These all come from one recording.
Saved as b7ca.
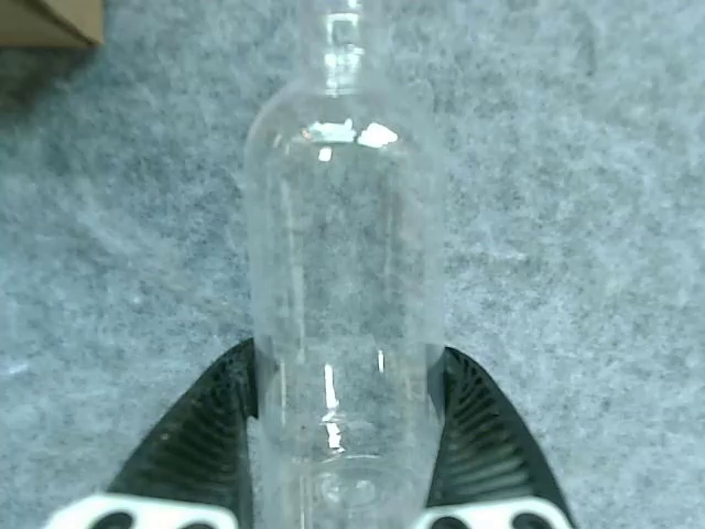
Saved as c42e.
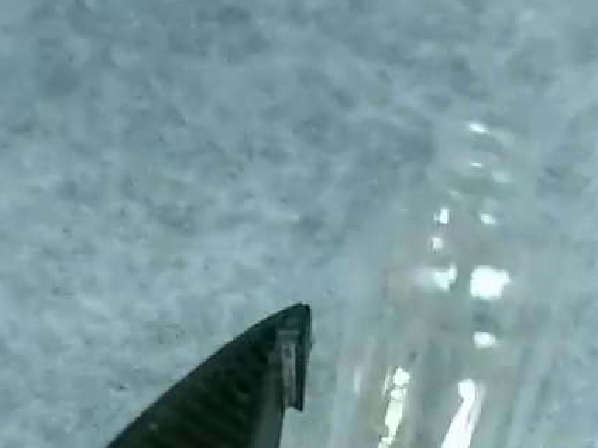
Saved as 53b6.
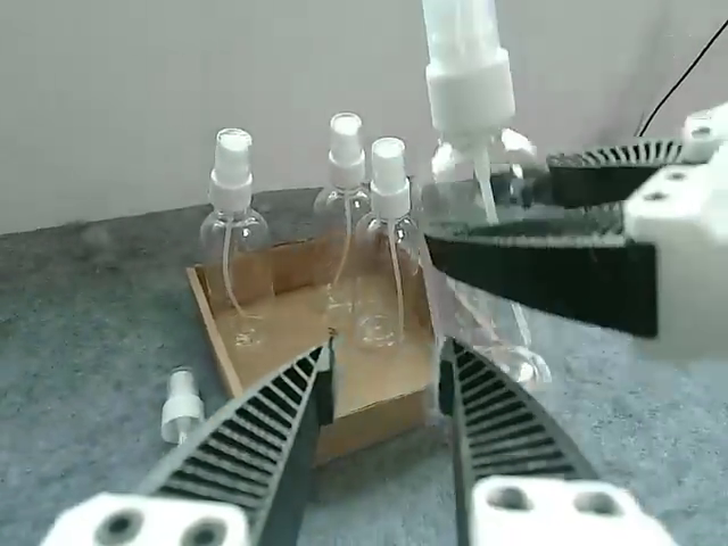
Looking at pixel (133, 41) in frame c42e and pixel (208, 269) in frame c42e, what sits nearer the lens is pixel (133, 41) in frame c42e.
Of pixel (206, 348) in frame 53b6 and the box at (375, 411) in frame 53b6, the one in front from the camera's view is the box at (375, 411) in frame 53b6.
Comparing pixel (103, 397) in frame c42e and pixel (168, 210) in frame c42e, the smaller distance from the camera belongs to pixel (168, 210) in frame c42e.
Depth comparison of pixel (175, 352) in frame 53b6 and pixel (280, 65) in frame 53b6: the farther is pixel (280, 65) in frame 53b6.
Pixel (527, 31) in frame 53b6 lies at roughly 20.1 in from the camera.
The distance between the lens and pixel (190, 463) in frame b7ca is 3.5 in.
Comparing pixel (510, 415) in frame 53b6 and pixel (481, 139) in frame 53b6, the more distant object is pixel (481, 139) in frame 53b6.
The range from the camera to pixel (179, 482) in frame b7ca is 3.3 in.
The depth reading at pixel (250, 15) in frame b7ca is 5.9 in.
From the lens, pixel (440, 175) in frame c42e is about 5.3 in away.
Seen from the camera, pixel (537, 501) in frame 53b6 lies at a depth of 3.0 in.
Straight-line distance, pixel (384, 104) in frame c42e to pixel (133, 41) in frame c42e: 2.1 in.
